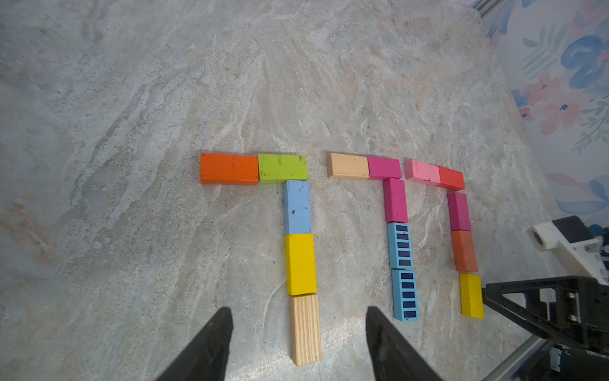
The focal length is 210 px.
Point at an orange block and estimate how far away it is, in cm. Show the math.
Location: (227, 170)
Edges: (200, 168), (258, 170)
Size in pixels = sqrt((258 - 200)**2 + (170 - 168)**2) = 58 px
True size ~ 6.0 cm
Depth = focal length * true size / size in pixels = 210 * 6.0 / 58 = 21.7 cm
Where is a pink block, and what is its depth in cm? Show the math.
Location: (396, 212)
Edges: (394, 178), (396, 222)
Size in pixels = sqrt((396 - 394)**2 + (222 - 178)**2) = 44 px
True size ~ 6.0 cm
Depth = focal length * true size / size in pixels = 210 * 6.0 / 44 = 28.6 cm
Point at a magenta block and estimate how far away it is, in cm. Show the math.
Location: (457, 199)
Edges: (456, 192), (461, 230)
Size in pixels = sqrt((461 - 456)**2 + (230 - 192)**2) = 38 px
True size ~ 6.0 cm
Depth = focal length * true size / size in pixels = 210 * 6.0 / 38 = 33.2 cm
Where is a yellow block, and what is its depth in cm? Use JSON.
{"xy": [472, 310], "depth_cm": 31.6}
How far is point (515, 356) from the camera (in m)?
0.340
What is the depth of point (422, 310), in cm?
29.9
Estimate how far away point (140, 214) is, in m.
0.208
